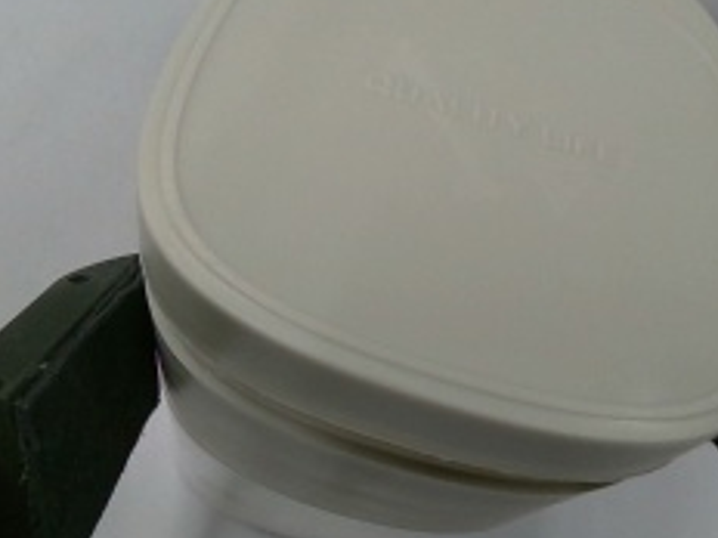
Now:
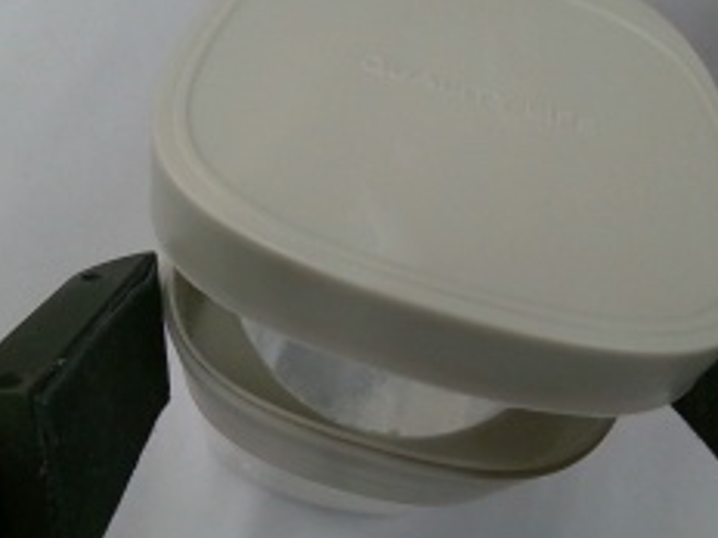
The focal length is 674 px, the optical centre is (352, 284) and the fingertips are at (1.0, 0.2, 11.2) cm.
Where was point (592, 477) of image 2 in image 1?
[578, 504]
